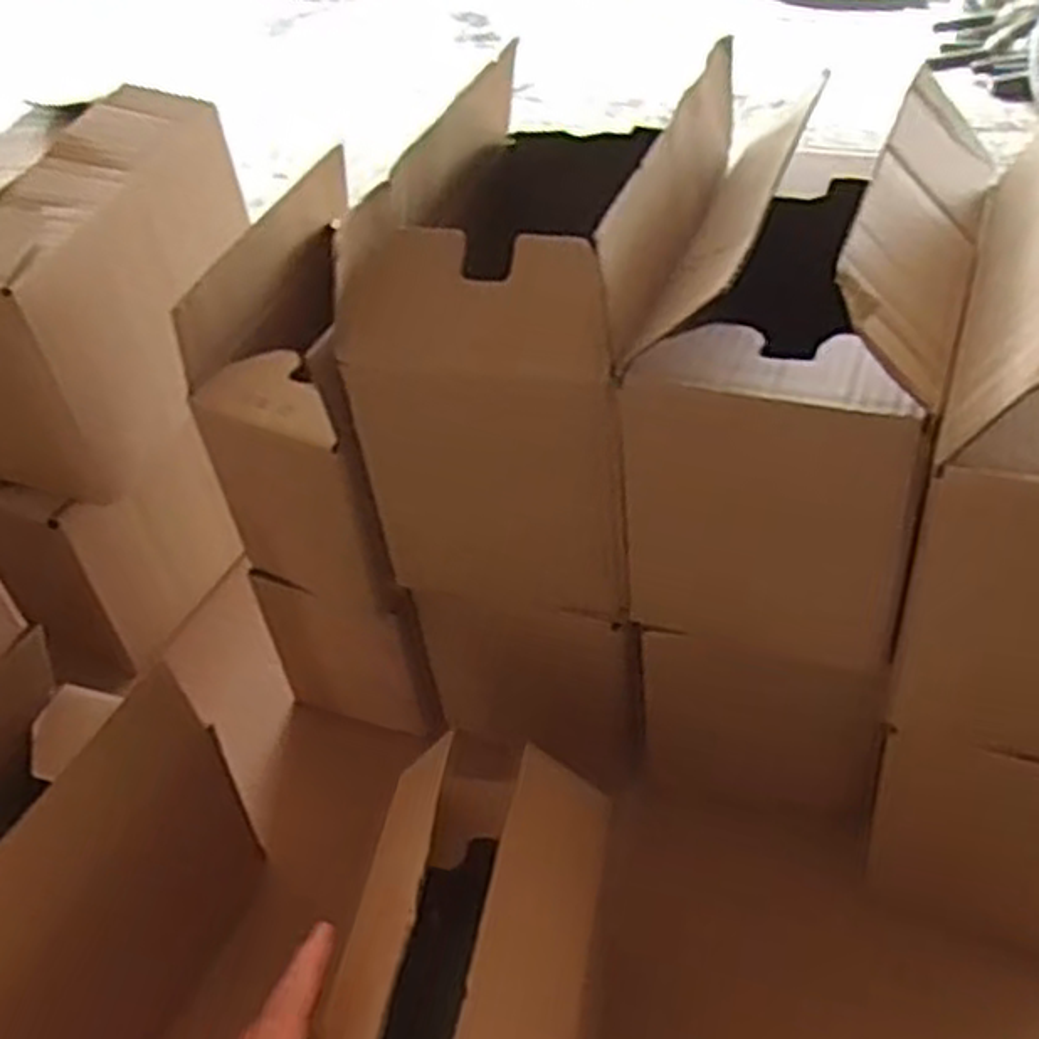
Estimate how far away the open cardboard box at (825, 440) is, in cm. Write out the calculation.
Edges: (928, 72), (798, 659)
Real size ~ 30.1 cm
Size in the image = sqrt((928 - 798)**2 + (659 - 72)**2) = 601 px
Focal length ~ 1080 px
Distance from the camera = focal length * real size / size in the image = 1080 * 30.1 / 601 = 54.1 cm
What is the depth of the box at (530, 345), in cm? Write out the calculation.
Edges: (722, 39), (595, 618)
Real size ~ 31.9 cm
Size in the image = sqrt((722 - 595)**2 + (618 - 39)**2) = 593 px
Distance from the camera = focal length * real size / size in the image = 1080 * 31.9 / 593 = 58.1 cm
